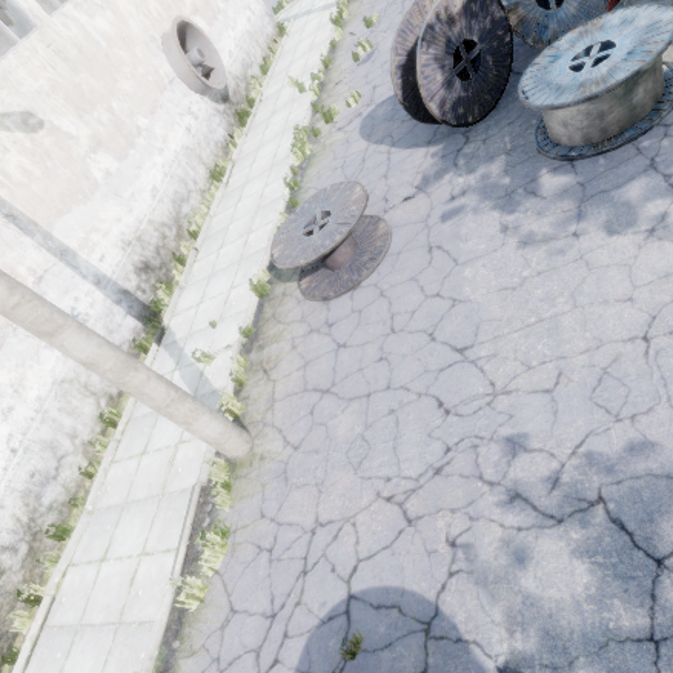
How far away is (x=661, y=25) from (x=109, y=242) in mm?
11587

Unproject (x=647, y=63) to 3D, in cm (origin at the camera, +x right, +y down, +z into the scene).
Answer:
(395, -340, 637)

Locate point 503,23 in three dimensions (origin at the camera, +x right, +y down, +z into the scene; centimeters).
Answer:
(296, -540, 910)

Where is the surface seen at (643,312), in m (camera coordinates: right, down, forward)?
(3.36, -0.24, 5.22)

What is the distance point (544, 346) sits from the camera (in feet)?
18.7

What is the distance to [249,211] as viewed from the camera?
542 inches

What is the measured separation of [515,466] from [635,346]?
180 centimetres

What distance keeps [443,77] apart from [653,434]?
23.5 feet

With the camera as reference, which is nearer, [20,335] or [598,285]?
[598,285]

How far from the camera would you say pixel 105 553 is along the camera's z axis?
8.20m

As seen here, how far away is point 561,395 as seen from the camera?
17.0 ft

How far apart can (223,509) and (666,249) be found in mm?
6728

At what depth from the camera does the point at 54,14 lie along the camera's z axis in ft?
45.7

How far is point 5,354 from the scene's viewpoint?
977cm

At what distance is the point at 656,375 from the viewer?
4703mm

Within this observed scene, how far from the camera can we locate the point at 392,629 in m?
4.64

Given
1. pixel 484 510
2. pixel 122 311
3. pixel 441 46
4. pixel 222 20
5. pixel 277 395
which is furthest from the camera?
pixel 222 20

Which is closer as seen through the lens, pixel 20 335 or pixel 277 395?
pixel 277 395

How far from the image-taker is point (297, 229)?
9.33 meters

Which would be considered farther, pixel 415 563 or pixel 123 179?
pixel 123 179

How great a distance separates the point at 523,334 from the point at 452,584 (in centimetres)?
309

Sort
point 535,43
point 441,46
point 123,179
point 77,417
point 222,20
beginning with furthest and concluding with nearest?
1. point 222,20
2. point 123,179
3. point 77,417
4. point 535,43
5. point 441,46

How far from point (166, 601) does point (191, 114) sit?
49.8 feet
